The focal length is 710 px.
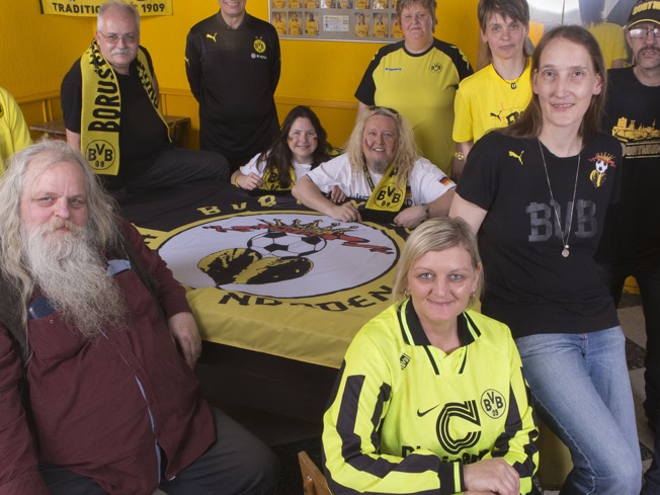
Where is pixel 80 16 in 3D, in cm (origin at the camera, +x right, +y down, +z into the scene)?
(-179, -166, 524)

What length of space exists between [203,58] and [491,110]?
1.93 m

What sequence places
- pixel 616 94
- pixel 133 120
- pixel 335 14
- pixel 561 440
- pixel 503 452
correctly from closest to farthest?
1. pixel 503 452
2. pixel 561 440
3. pixel 616 94
4. pixel 133 120
5. pixel 335 14

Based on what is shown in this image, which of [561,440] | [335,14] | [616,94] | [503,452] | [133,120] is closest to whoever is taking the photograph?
[503,452]

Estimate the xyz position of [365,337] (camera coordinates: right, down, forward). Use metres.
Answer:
(0.08, 0.20, 1.53)

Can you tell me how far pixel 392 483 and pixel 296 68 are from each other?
156 inches

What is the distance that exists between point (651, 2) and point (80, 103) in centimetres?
237

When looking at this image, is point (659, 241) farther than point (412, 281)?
Yes

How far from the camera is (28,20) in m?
4.91

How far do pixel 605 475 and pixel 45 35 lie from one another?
4.75 m

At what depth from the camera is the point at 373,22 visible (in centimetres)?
457

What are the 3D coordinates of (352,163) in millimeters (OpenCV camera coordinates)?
(104, -375, 3162)

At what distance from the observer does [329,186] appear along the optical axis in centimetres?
325

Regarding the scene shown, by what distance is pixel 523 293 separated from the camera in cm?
180

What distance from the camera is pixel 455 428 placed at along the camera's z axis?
152cm

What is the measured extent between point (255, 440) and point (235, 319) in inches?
15.0

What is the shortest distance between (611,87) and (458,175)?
3.49 ft

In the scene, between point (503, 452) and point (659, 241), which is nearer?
point (503, 452)

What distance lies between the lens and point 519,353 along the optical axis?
176cm

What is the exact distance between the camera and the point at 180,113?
5492 mm

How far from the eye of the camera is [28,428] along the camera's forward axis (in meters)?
1.68

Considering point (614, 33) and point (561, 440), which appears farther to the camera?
point (614, 33)

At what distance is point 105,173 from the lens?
3.33 m
